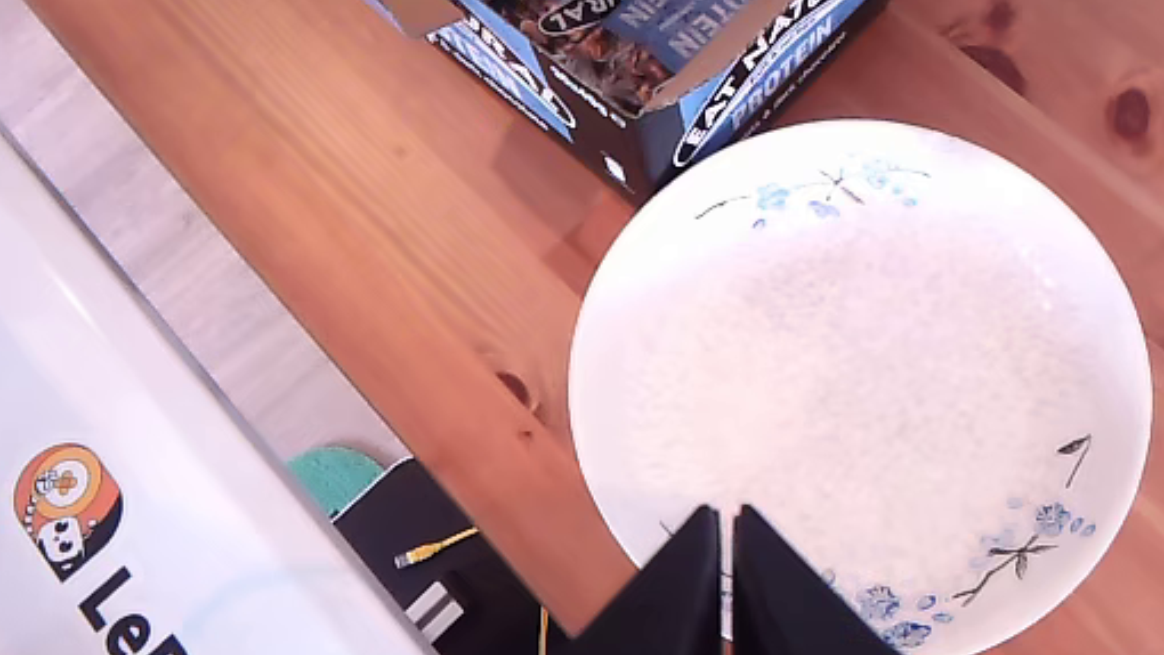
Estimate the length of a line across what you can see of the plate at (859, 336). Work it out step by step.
True span ≈ 19.3 cm
Edge pixels: (573, 343), (1148, 431)
Span in pixels = √((1148 - 573)² + (431 - 343)²) = 582 px
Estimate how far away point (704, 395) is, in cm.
37.9
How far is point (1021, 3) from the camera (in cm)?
44.0
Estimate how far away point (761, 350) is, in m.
0.384
